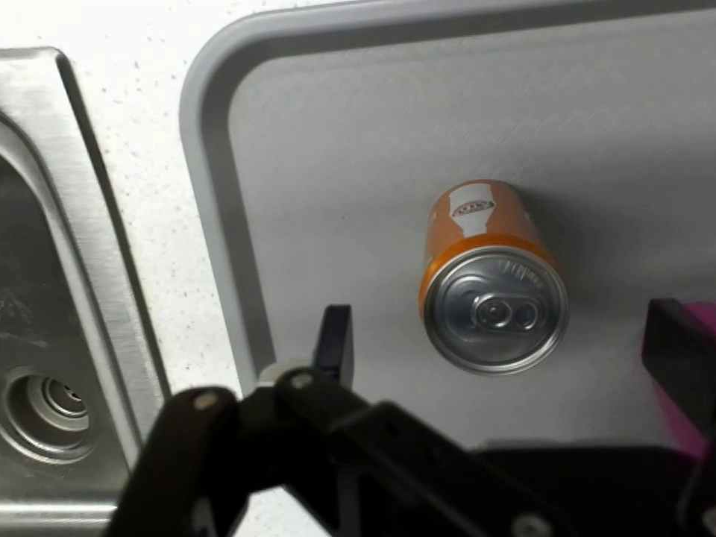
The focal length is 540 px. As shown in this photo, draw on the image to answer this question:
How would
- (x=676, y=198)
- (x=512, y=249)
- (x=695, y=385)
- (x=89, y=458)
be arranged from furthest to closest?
1. (x=89, y=458)
2. (x=676, y=198)
3. (x=512, y=249)
4. (x=695, y=385)

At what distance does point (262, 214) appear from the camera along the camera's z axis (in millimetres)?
309

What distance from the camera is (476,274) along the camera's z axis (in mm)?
196

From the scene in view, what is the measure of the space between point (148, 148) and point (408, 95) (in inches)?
5.74

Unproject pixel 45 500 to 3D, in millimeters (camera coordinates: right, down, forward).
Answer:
(-320, 239, 588)

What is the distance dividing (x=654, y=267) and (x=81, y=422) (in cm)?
57.6

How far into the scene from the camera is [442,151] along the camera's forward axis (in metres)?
0.28

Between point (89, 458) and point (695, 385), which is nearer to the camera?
point (695, 385)

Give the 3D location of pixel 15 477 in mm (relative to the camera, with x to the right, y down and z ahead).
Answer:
(-356, 218, 598)

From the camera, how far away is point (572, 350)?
31.2cm

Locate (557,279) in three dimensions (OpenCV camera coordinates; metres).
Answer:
(0.072, 0.004, 0.192)

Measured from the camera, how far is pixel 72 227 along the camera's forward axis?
333mm

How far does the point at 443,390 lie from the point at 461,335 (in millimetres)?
139

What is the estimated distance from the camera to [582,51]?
0.833ft

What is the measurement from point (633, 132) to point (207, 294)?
10.01 inches

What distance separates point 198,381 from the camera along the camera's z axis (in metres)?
0.36

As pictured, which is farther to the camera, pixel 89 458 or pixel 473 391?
pixel 89 458

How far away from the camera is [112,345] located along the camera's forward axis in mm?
360

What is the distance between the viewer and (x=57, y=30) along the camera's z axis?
29.2 centimetres

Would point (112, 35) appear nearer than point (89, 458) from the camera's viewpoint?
Yes

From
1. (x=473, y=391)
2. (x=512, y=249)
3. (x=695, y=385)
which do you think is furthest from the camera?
(x=473, y=391)

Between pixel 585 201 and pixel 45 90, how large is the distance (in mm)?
293

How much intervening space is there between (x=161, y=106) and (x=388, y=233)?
13.9cm
